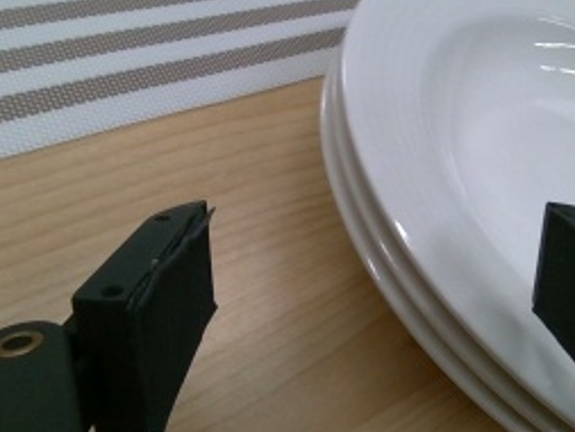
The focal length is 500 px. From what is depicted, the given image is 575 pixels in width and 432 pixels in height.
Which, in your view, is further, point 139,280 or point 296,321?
point 296,321

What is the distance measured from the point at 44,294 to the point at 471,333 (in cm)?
11.3

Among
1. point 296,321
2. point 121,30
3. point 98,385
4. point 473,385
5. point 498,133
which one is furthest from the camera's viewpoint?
point 121,30

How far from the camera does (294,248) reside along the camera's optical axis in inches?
6.48

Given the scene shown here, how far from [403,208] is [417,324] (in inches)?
1.12

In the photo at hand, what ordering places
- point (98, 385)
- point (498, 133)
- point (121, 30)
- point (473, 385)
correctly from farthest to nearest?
point (121, 30) > point (498, 133) > point (473, 385) > point (98, 385)

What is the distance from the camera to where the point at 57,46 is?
192 millimetres

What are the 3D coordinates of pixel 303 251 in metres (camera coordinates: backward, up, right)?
(-0.164, -0.012, 0.006)

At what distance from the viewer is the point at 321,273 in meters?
0.161

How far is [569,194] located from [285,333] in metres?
0.117

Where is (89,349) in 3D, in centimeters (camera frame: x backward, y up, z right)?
(-7.0, -1.8, -2.7)

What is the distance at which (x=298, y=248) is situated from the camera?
0.165 meters

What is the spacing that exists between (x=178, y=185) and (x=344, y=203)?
64 millimetres

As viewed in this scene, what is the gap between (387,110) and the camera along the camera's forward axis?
0.138 metres

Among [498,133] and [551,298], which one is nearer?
[551,298]

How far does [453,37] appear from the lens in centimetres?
17.2

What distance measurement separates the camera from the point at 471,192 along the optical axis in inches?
6.51

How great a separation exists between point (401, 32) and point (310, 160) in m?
0.056

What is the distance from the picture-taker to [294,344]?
0.481ft

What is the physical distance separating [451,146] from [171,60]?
115mm

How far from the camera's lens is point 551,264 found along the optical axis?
8.9 centimetres

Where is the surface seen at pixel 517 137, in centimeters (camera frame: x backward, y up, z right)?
(-18.3, 3.0, 8.9)
